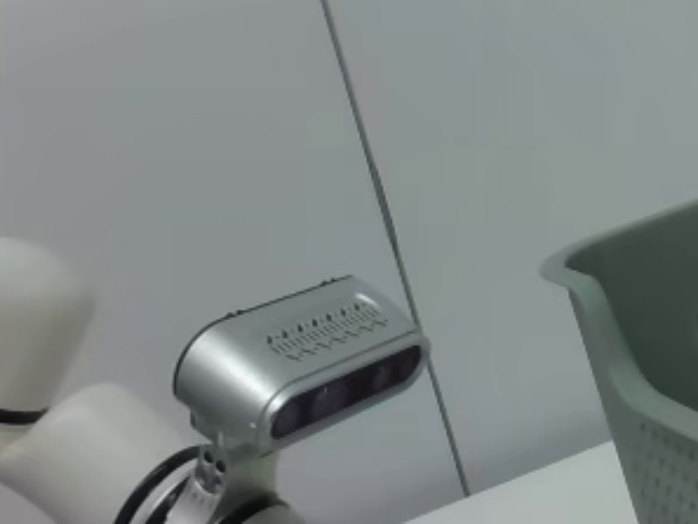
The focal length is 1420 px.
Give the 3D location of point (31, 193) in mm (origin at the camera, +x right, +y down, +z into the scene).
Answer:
(-181, -40, 839)

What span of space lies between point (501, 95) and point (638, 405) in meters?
0.467

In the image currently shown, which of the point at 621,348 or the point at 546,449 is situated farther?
the point at 546,449

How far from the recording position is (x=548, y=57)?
905 millimetres

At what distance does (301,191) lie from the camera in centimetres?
87.9

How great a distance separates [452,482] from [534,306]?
12.6cm

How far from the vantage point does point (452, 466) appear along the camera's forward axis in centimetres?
93.2

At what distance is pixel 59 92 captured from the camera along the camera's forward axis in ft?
2.739

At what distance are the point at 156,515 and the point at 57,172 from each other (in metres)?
0.340

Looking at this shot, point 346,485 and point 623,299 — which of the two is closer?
point 623,299

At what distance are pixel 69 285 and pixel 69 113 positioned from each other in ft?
0.888

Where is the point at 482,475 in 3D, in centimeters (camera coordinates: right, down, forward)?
(8.8, 14.0, 93.6)

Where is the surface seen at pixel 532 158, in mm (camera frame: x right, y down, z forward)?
(118, -67, 913)

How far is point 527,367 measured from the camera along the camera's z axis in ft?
3.064

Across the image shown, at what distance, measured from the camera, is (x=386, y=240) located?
0.897m

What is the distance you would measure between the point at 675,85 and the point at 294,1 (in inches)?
10.32

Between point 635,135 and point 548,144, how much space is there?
2.44 inches

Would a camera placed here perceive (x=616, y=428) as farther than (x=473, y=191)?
No

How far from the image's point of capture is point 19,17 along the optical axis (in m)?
0.823

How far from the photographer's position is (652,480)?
0.490 metres

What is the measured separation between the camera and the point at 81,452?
0.573m
